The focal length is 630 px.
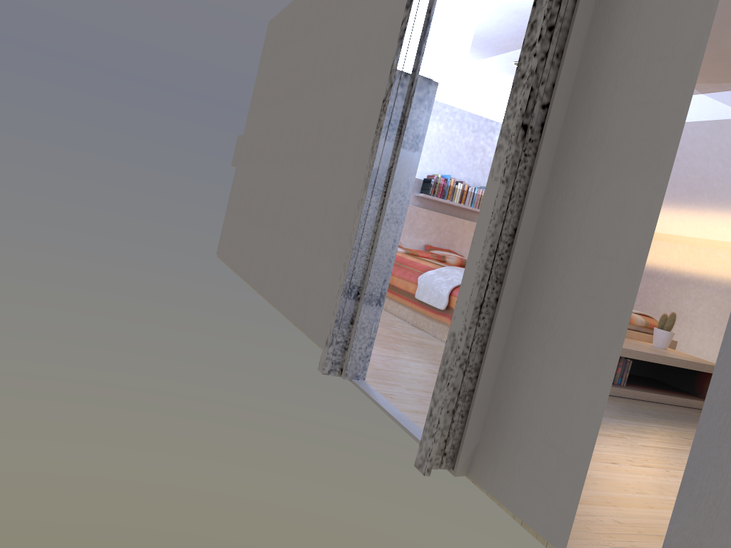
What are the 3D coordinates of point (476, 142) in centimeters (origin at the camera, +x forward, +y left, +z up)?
(741, -130, 154)

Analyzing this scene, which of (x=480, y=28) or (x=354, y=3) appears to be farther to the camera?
(x=480, y=28)

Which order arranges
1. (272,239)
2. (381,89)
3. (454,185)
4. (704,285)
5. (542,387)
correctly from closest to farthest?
(542,387) → (381,89) → (272,239) → (704,285) → (454,185)

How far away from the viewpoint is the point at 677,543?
1648mm

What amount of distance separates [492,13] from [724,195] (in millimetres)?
2780

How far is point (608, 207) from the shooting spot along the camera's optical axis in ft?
5.28

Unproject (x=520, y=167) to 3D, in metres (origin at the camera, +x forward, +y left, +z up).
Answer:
(1.85, -0.45, 0.31)

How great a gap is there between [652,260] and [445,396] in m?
5.74

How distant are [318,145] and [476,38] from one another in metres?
2.12

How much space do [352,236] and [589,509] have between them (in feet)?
4.56

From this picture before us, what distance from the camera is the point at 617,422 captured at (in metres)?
3.18

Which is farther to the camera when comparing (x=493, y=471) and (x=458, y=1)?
(x=458, y=1)

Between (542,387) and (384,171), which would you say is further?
(384,171)

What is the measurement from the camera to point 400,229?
8.87 ft

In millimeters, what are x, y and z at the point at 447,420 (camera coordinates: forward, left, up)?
(1891, -244, -438)

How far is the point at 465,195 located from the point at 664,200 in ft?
6.78

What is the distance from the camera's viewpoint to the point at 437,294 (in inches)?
174

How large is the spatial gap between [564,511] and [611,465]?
955 millimetres

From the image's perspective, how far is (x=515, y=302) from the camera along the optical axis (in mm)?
1881

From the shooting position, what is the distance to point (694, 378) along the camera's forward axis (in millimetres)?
4445

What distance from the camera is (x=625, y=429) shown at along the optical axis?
10.0ft

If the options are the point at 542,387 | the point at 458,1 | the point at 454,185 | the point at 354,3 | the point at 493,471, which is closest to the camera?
the point at 542,387

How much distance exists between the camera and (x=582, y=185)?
5.62 ft
